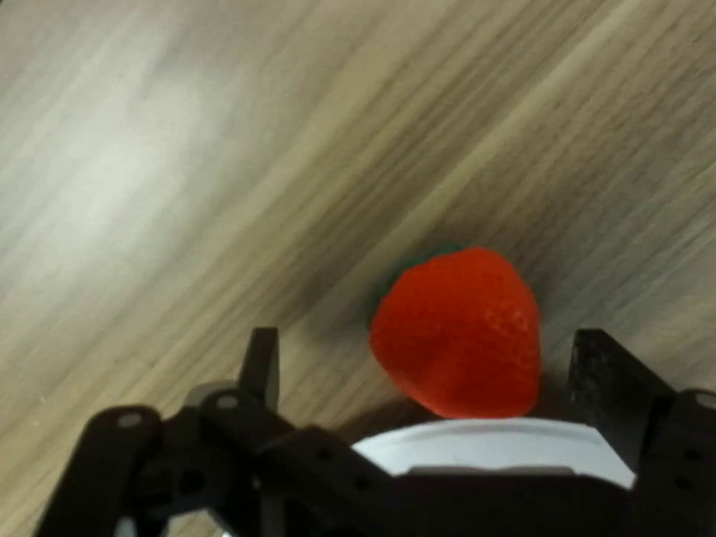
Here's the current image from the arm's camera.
1. Please report the distance between the lens and the spot at [251, 347].
13.9 cm
2. which one is more distant the spot at [693, 104] or the spot at [663, 391]
The spot at [693, 104]
3. Range to the spot at [362, 239]?
16.8 cm
4. Is distance camera to the spot at [368, 176] smaller than 40 cm?
Yep
5. I'm trying to tell which is farther from the camera, the spot at [136, 358] or the spot at [63, 116].
The spot at [136, 358]
